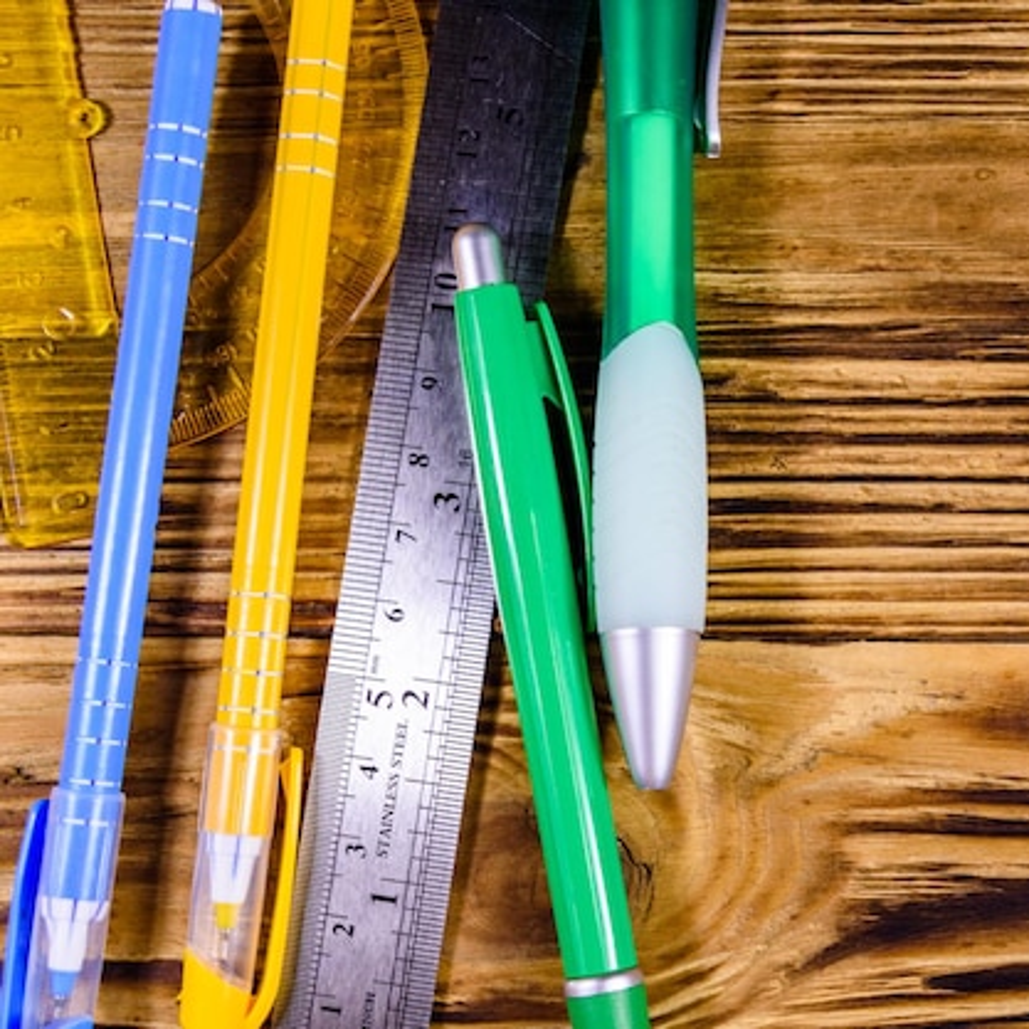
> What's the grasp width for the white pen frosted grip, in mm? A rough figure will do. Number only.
14
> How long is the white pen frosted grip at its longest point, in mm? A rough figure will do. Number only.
37
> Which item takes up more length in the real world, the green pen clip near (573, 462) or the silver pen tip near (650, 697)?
green pen clip
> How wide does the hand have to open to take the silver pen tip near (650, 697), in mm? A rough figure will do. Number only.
9
